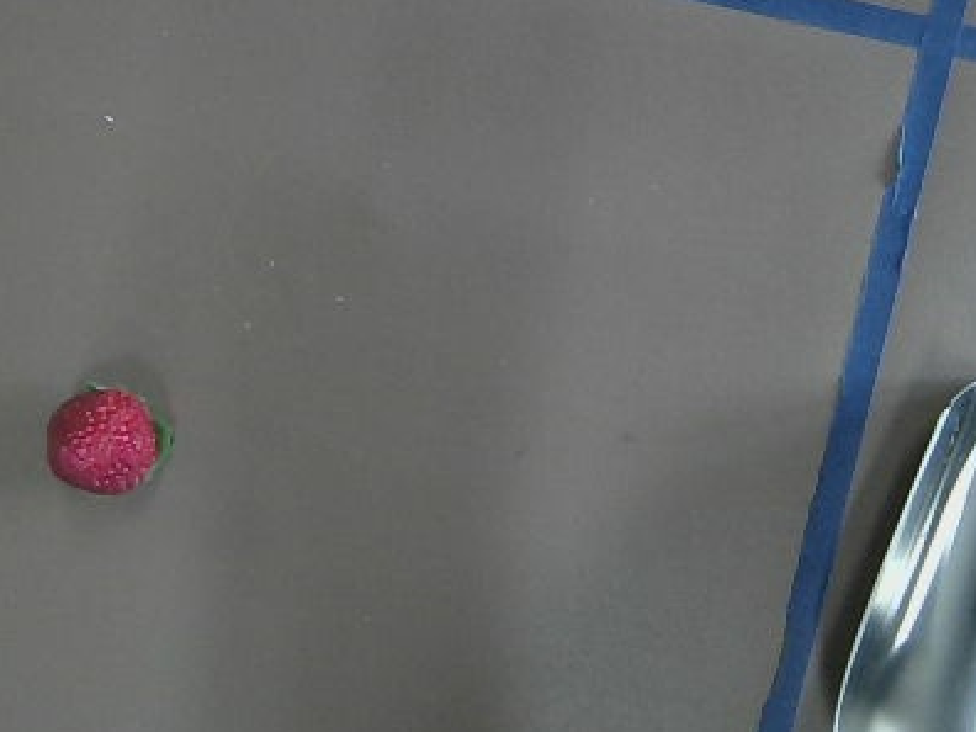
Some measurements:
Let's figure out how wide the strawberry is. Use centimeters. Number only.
3.3
